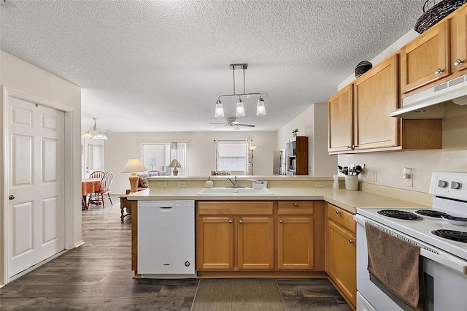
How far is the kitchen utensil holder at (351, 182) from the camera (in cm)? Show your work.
Opposite edges: (351, 175), (351, 190)
True span ≈ 18.1 cm
Apparent span = 190 - 175 = 15 px
Focal length ≈ 230 px
Depth = focal length × true span / apparent span = 230 × 18.1 / 15 = 277.5 cm
